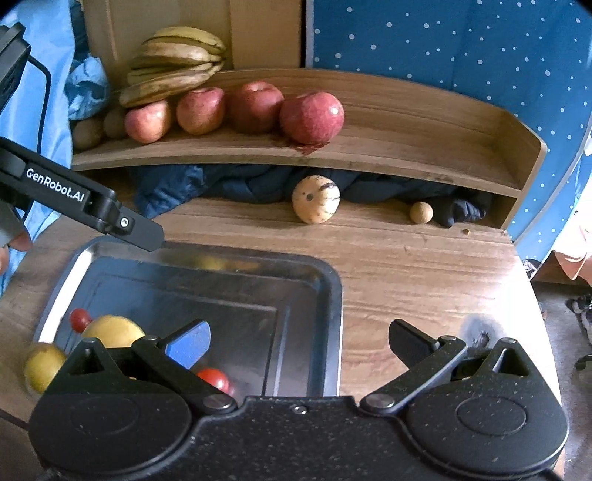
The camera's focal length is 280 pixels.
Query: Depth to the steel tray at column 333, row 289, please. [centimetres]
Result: 23.3 cm
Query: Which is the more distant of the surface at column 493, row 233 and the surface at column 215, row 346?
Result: the surface at column 493, row 233
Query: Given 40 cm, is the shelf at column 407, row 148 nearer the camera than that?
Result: yes
